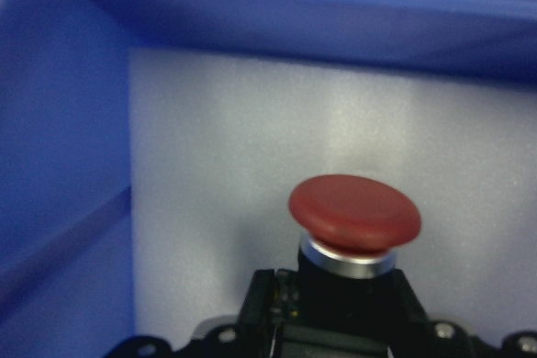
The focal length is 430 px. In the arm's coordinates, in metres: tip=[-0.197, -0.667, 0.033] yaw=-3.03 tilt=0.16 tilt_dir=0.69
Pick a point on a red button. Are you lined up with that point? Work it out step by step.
Red button: pixel (358, 215)
Going straight down, the gripper lands at: (327, 295)
Offset right in the picture ≈ 0.011 m
Offset up in the picture ≈ 0.039 m
Picture right, in the arm's axes = (cos(yaw), sin(yaw)) = (cos(-3.03), sin(-3.03)) = (-0.994, -0.111)
Picture up, in the arm's axes = (-sin(yaw), cos(yaw)) = (0.111, -0.994)
Move = offset right × picture right + offset up × picture up = 0.011 × (-0.994, -0.111) + 0.039 × (0.111, -0.994) = (-0.007, -0.040) m
Goal = tip + move = (-0.197, -0.667) + (-0.007, -0.040) = (-0.204, -0.707) m
Distance to move = √((-0.007)² + (-0.040)²) = 0.041 m
Lined up (within 0.02 m)? 0.041 ≥ 0.02, so no
